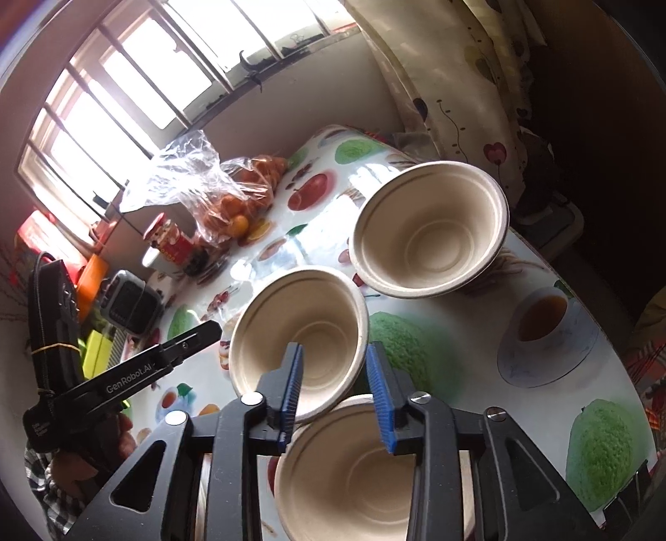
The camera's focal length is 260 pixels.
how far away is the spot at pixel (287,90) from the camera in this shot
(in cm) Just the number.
48

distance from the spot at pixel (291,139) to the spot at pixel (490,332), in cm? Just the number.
60

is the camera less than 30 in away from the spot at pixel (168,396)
Yes

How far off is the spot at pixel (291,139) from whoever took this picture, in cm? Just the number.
56

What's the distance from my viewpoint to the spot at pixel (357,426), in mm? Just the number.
149

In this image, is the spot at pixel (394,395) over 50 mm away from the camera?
Yes

